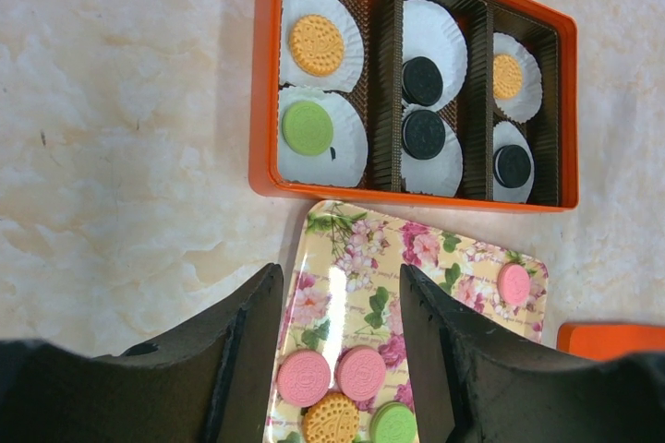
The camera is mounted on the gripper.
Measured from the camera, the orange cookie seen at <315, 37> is 0.325 metres away.
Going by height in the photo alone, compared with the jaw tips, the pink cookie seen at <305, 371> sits lower.
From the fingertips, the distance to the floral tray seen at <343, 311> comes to 0.200 metres.
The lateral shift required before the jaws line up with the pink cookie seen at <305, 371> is 0.028 metres left.
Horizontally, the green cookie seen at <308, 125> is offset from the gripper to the left.
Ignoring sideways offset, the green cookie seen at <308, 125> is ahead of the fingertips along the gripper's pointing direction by 0.188 metres.
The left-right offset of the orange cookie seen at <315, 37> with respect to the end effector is 0.021 metres left.
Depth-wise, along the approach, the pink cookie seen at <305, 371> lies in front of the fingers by 0.032 metres.
